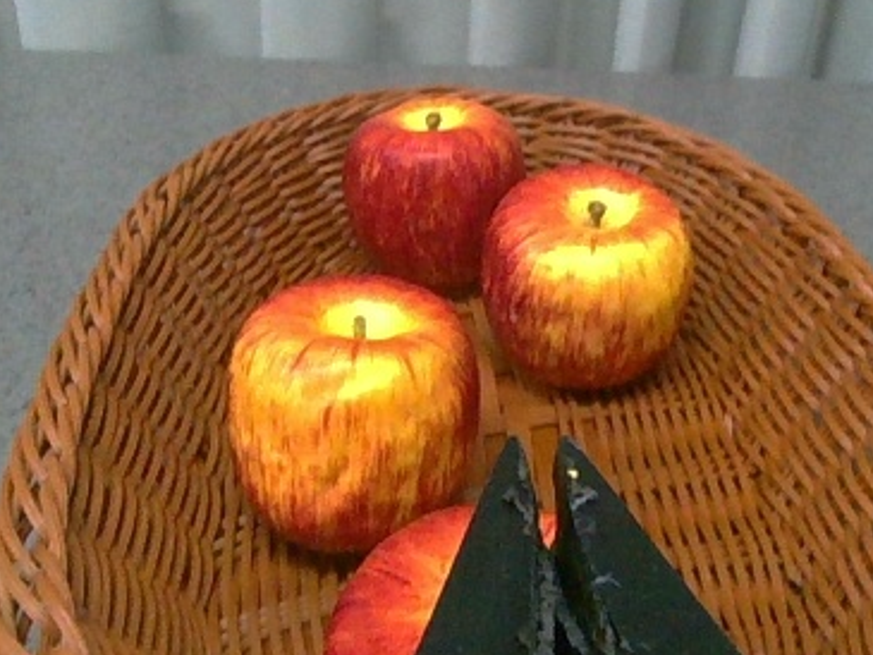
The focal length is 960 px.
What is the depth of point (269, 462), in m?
0.240
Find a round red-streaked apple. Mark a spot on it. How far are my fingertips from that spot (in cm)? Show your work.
Where the fingertips would meet: pixel (516, 451), depth ~ 10.2 cm
Round red-streaked apple: pixel (589, 249), depth ~ 29.8 cm
Forward = object depth - fingertip depth = 29.8 - 10.2 = 19.6 cm
Right of the fingertips ~ 4.0 cm
Down from the fingertips ~ -2.2 cm
Total distance = sqrt(forward**2 + right**2 + down**2) = sqrt(19.6**2 + 4.0**2 + (-2.2)**2) = 20.1 cm
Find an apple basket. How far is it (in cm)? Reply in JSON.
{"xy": [859, 517], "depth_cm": 25.6}
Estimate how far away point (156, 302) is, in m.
0.303
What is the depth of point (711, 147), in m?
0.379
